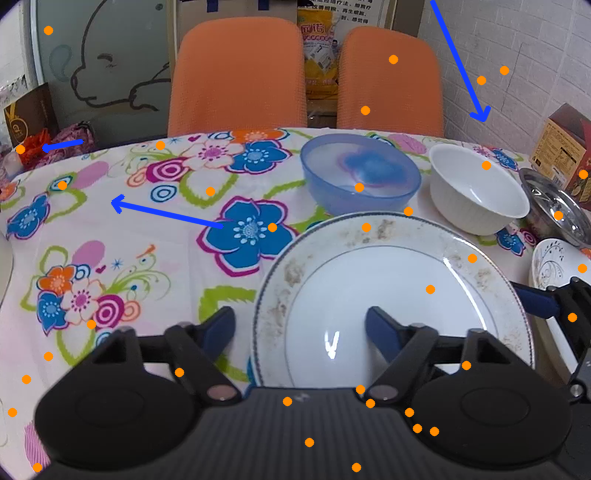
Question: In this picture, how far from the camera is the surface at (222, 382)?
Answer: 0.064 meters

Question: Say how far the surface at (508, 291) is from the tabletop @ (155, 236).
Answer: 0.268 meters

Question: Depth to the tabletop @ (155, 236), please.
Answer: 0.195 meters

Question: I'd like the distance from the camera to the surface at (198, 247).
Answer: 0.193 meters

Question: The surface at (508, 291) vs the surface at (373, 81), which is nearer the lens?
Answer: the surface at (508, 291)

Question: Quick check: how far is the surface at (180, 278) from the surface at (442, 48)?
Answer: 1.225 meters

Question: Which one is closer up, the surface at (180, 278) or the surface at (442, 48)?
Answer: the surface at (180, 278)

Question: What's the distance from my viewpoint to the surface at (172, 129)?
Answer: 0.636 meters

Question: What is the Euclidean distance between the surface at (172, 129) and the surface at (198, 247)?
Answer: 0.611 meters

